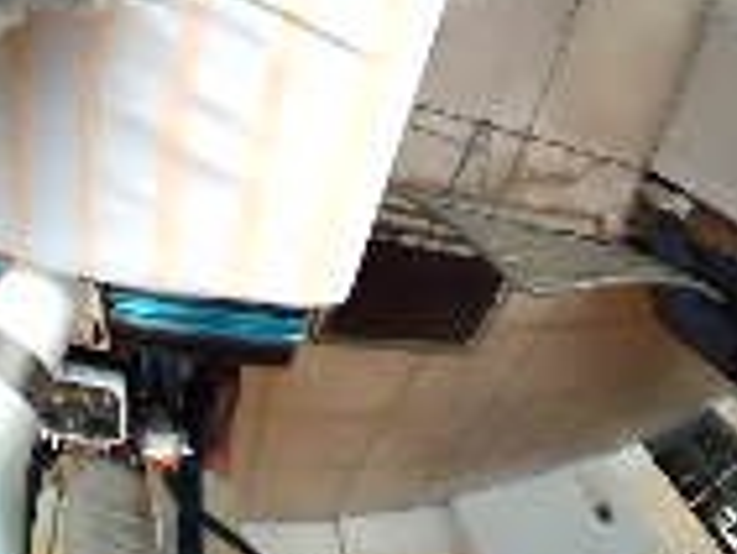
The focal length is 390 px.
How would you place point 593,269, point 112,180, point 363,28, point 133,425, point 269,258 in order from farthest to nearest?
1. point 133,425
2. point 593,269
3. point 269,258
4. point 112,180
5. point 363,28

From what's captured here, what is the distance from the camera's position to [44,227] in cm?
27.4

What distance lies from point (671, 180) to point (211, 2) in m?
1.67

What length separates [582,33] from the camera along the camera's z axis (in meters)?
0.94

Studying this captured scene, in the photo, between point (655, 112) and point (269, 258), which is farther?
point (655, 112)

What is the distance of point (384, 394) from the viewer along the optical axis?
1.81 metres

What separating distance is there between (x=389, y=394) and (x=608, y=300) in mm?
1137

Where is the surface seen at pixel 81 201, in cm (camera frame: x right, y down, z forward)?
(-22.1, -4.1, 26.5)

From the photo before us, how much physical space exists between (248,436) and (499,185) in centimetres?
154.8

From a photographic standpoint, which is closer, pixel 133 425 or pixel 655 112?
pixel 133 425

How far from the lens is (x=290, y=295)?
0.36m

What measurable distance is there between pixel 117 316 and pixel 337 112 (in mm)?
352

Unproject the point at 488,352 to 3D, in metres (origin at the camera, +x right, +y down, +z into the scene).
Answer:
(0.525, 0.357, 1.793)

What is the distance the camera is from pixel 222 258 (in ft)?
1.05

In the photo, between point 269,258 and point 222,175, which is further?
point 269,258

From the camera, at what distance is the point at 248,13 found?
0.20 metres

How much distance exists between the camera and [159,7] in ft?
0.63

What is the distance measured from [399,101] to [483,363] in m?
1.73

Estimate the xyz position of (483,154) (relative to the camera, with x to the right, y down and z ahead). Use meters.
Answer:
(0.351, -0.357, 1.133)

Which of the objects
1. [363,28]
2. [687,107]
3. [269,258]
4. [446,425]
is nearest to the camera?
[363,28]

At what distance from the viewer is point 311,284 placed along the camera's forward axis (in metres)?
0.35

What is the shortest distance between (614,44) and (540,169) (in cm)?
49.8

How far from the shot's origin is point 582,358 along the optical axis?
209.4 centimetres
